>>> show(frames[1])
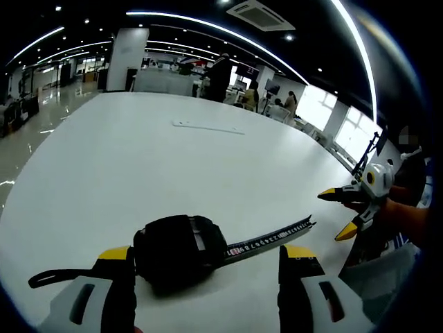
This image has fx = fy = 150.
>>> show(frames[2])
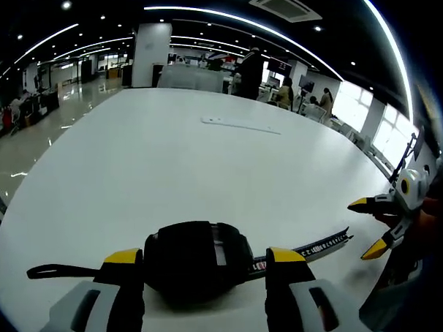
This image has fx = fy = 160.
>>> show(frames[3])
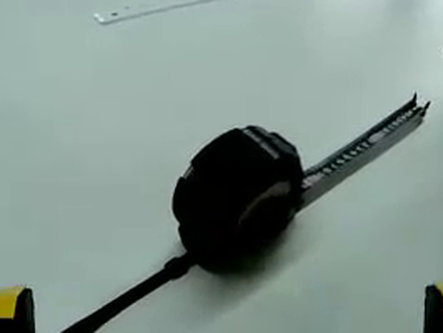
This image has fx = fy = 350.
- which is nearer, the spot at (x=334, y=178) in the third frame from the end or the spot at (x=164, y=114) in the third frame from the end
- the spot at (x=164, y=114) in the third frame from the end
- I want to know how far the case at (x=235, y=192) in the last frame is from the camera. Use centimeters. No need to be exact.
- 19 centimetres
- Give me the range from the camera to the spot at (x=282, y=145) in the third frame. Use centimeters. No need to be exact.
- 21 centimetres
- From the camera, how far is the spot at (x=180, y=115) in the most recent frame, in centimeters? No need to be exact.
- 35 centimetres
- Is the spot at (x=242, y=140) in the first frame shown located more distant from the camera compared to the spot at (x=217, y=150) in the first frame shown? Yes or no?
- yes
